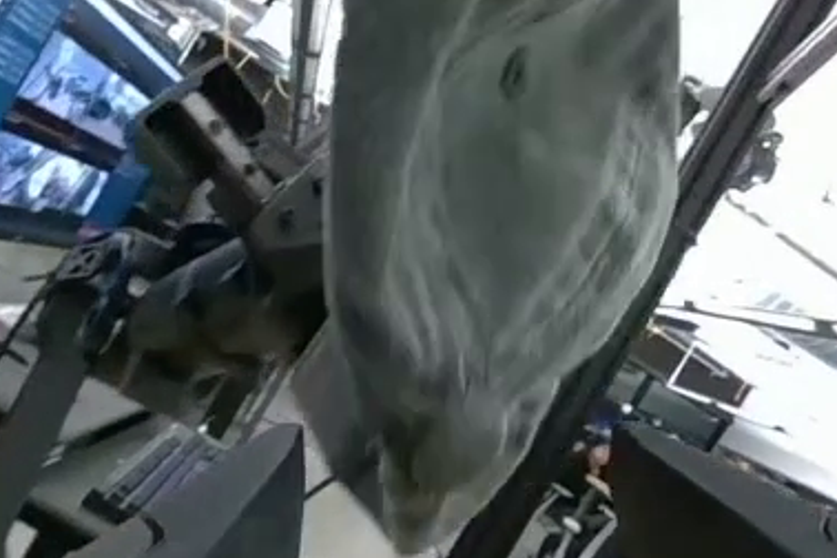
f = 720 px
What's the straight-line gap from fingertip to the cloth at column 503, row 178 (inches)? 1.7 in
